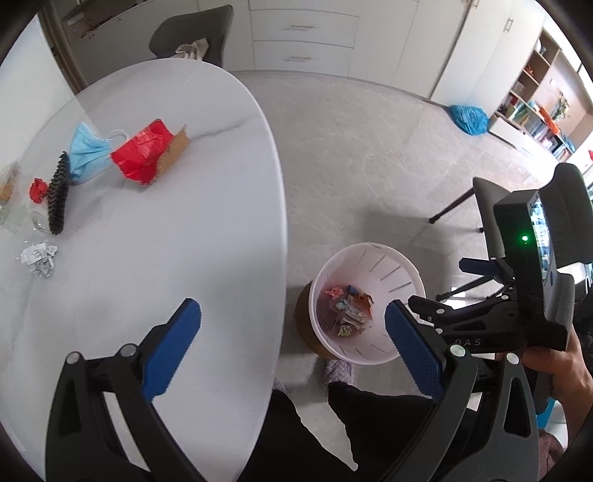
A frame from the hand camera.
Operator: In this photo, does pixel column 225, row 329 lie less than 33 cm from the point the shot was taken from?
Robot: yes
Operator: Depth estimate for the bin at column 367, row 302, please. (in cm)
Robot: about 63.3 cm
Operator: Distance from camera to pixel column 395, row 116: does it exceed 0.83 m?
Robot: yes
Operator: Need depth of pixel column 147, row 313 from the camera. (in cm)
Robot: about 19.2 cm
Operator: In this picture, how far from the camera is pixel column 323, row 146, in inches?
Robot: about 48.8 in
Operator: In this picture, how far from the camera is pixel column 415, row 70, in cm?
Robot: about 128.0 cm
